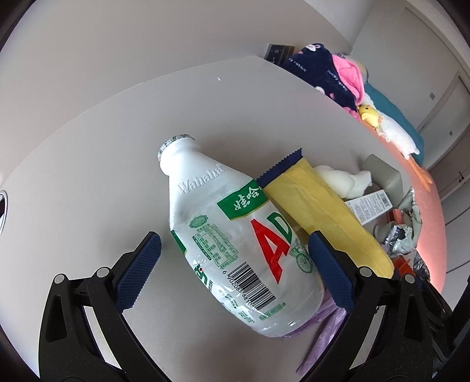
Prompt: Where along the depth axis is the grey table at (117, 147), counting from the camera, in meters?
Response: 0.144 meters

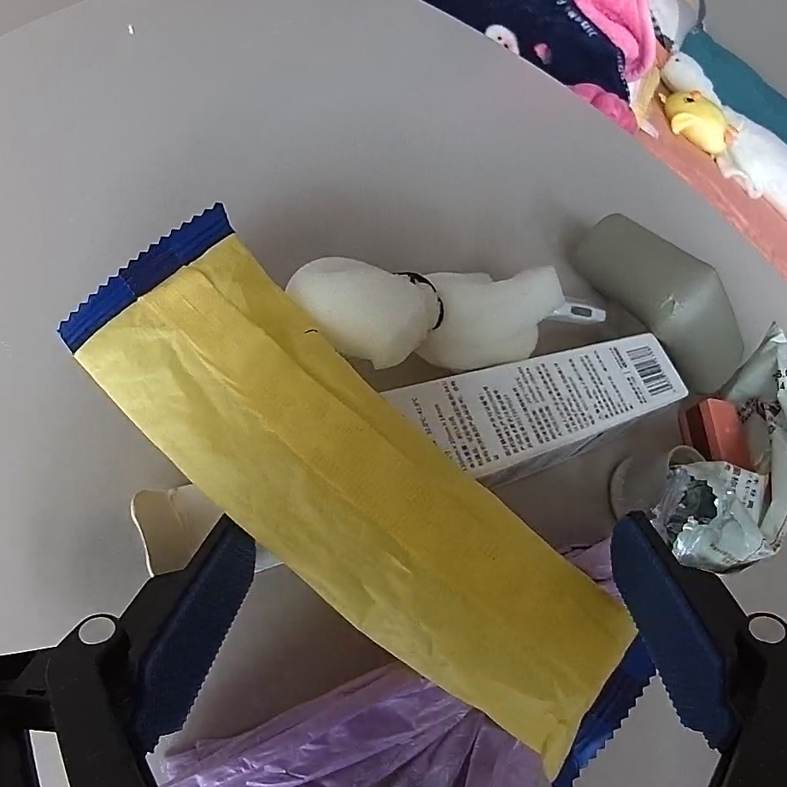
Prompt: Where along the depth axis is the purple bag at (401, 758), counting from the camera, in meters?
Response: 0.101 meters

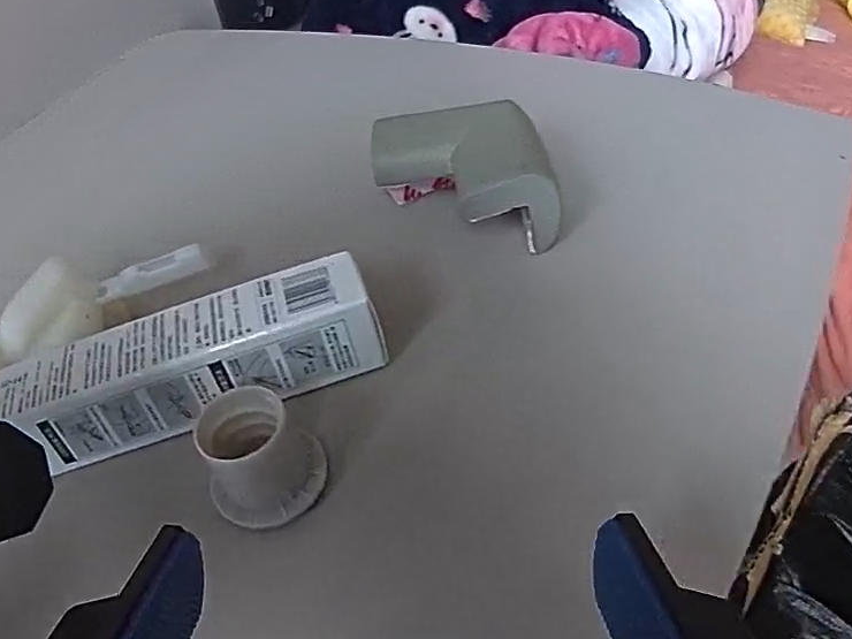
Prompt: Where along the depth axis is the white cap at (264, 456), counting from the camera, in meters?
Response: 0.164 meters

